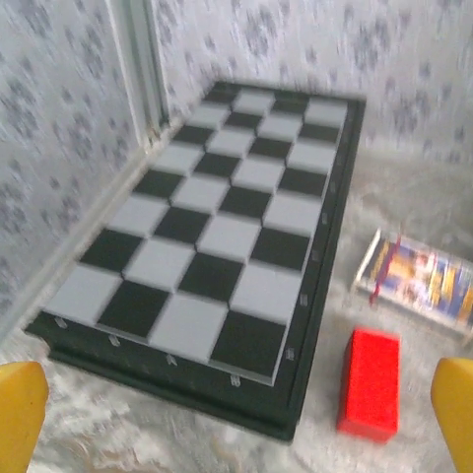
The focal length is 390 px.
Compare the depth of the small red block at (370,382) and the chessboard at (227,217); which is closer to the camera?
the small red block
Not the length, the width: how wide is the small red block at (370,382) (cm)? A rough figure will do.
approx. 3 centimeters
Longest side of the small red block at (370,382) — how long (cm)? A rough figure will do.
approx. 7 centimeters
